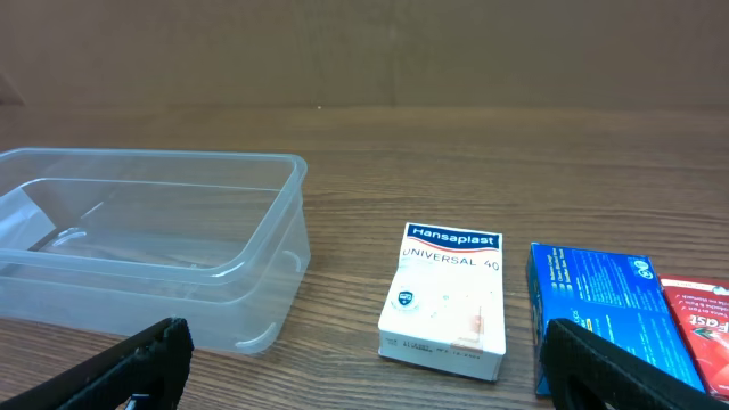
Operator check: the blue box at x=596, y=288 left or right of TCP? right
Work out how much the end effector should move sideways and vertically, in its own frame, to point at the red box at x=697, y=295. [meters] right 0.216 m and down 0.081 m
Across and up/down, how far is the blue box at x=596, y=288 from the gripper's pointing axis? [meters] right 0.161 m and down 0.087 m
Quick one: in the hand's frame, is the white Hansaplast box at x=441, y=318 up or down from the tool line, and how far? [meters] down 0.096 m
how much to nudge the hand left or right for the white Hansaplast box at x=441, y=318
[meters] right 0.051 m
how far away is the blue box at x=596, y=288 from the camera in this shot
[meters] ~0.253 m
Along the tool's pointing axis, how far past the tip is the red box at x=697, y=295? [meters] ~0.120 m
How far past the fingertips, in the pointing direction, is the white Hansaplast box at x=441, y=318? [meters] ~0.115 m
